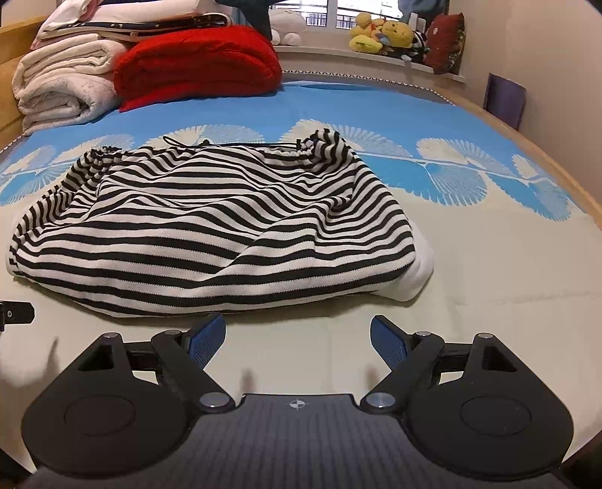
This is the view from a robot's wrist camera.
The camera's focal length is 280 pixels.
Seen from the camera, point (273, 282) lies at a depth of 22.0 cm.
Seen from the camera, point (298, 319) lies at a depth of 23.7 cm.
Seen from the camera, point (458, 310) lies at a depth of 25.2 cm.
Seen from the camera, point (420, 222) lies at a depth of 35.8 cm.
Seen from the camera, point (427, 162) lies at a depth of 50.7 cm.
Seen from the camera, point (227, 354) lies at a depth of 20.9 cm.
